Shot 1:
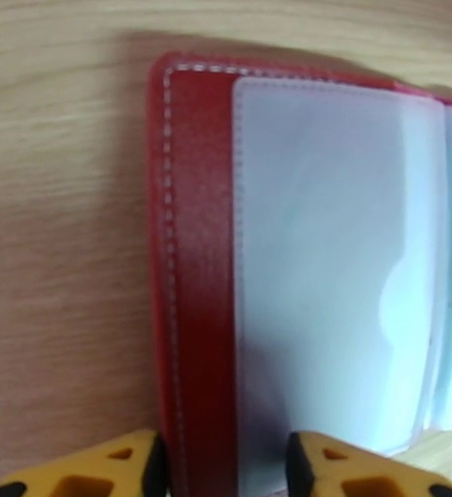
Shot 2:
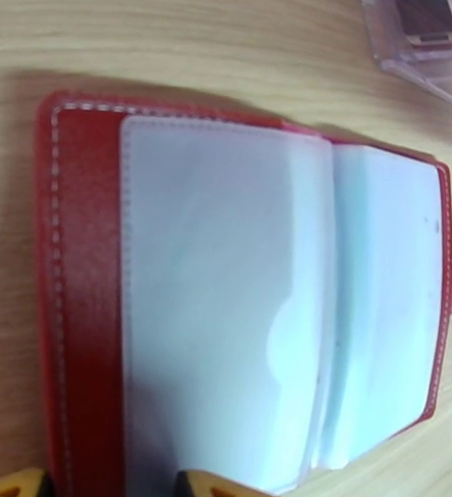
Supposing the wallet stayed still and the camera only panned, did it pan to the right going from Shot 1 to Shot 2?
yes

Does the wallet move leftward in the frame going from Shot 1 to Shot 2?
yes

